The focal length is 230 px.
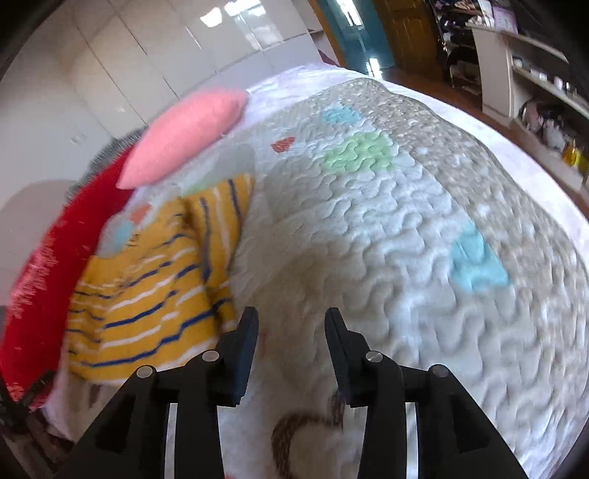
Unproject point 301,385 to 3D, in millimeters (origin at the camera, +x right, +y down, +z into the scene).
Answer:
(6, 70, 104)

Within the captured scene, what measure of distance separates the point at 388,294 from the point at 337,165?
143 mm

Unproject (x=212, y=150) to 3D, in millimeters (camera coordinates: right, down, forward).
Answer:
(-204, -270, 527)

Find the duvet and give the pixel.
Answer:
[40,279]

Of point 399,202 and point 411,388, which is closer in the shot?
point 411,388

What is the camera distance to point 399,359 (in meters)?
0.088

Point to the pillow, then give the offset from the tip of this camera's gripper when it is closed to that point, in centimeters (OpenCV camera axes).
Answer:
(183, 140), offset (-27.0, -32.1, 34.6)

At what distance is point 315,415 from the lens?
91mm

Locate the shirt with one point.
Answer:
(154, 294)

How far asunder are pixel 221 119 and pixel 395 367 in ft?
1.853

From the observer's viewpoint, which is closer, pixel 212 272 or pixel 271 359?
pixel 271 359

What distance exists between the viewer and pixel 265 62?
1450mm

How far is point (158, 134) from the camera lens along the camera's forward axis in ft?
1.618

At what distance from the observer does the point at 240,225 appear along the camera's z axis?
226 millimetres

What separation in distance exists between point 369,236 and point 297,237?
2.21 inches

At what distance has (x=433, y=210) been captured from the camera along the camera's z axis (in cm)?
12.4

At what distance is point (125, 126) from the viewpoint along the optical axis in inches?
60.15

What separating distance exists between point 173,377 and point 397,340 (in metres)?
0.096

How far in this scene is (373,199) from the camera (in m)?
0.157

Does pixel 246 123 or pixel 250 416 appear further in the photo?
pixel 246 123
